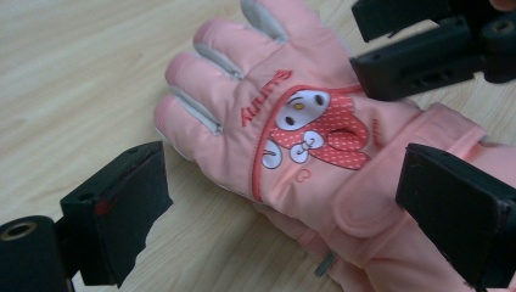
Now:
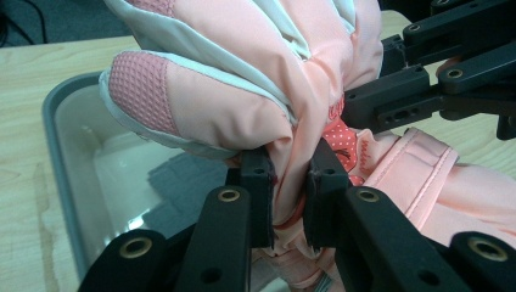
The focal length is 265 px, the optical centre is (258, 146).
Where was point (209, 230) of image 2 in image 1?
on the gripper
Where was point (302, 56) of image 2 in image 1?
moved
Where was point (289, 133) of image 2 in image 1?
moved
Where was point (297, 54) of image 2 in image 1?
moved
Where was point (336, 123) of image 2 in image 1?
moved
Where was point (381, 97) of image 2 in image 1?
moved
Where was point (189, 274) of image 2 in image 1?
on the gripper
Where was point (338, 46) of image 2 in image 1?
moved
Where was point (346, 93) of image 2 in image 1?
moved
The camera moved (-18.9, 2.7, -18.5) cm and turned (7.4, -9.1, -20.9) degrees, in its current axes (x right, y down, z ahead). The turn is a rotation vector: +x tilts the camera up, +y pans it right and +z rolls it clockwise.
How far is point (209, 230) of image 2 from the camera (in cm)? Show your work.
Same point in image 1: it moves with the camera, so can't triangulate
Depth ≈ 5.9 cm
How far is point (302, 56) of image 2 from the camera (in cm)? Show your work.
Same point in image 1: it moved, so can't triangulate
Depth ≈ 8.2 cm
